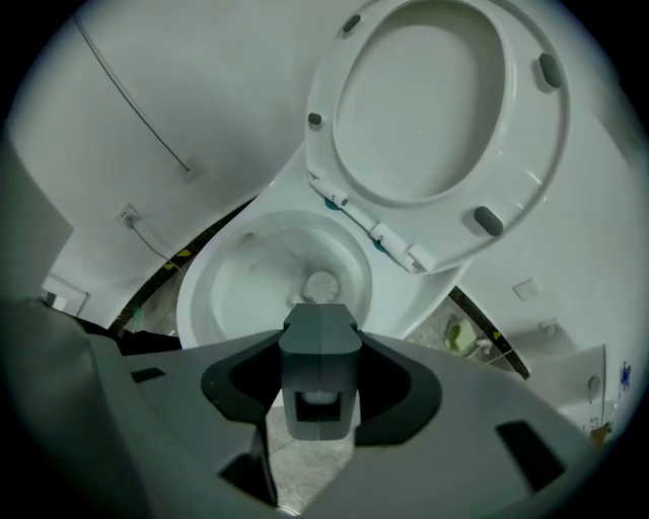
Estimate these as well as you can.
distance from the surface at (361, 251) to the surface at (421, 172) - 17.2 cm
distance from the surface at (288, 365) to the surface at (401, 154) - 28.1 cm
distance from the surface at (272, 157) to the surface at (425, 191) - 80.7 cm
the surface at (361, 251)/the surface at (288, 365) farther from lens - the surface at (361, 251)
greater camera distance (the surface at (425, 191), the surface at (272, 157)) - the surface at (272, 157)
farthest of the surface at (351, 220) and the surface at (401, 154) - the surface at (351, 220)
